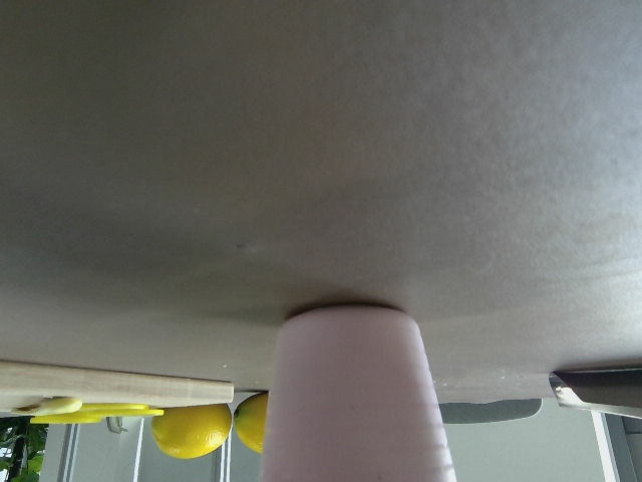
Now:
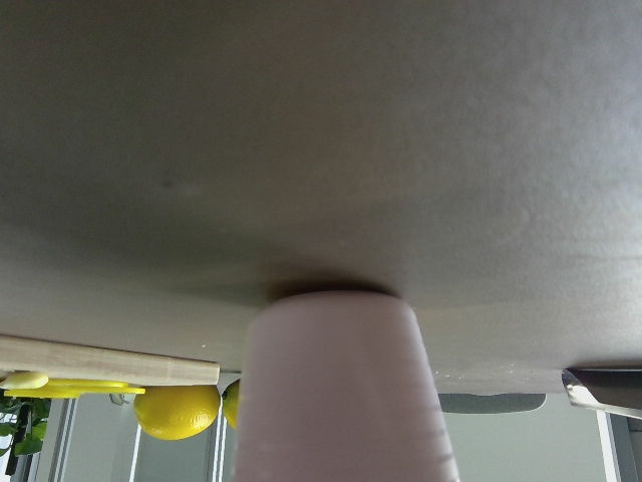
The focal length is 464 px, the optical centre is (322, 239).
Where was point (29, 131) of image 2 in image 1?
[159, 220]
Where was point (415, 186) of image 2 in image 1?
[414, 240]
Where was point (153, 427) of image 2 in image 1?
[172, 446]
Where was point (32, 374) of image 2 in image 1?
[69, 399]
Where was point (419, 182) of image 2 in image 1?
[417, 238]
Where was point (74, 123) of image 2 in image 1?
[192, 215]
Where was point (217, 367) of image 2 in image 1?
[231, 386]
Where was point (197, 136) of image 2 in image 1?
[271, 218]
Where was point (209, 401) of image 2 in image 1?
[222, 419]
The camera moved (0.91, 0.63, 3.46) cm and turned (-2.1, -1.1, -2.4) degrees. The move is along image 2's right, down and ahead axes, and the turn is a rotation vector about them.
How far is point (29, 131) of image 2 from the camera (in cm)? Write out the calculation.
Same point in image 1: (159, 220)
Lens distortion: small
With the camera's turn undone = (159, 220) rotated by (2.1, 1.1, 2.4) degrees = (170, 197)
Disparity in x = 170 - 29 = 141 px
Pixels from centre = 170 - 322 = -152 px
Depth = (focal length * move right - pixels from centre * move ahead) / disparity = (464 * 0.91 - (-152) * 3.46) / 141 = (422.24 - (-525.92)) / 141 = 948.16 / 141 = 6.7 cm
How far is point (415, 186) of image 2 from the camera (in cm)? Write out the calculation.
Same point in image 1: (414, 240)
Lens distortion: small
With the camera's turn undone = (414, 240) rotated by (2.1, 1.1, 2.4) degrees = (424, 227)
Disparity in y = 227 - 186 = 41 px
Pixels from centre = 227 - 239 = -12 px
Depth = (focal length * move down - pixels from centre * move ahead) / disparity = (464 * 0.63 - (-12) * 3.46) / 41 = (292.32 - (-41.52)) / 41 = 333.84 / 41 = 8.1 cm
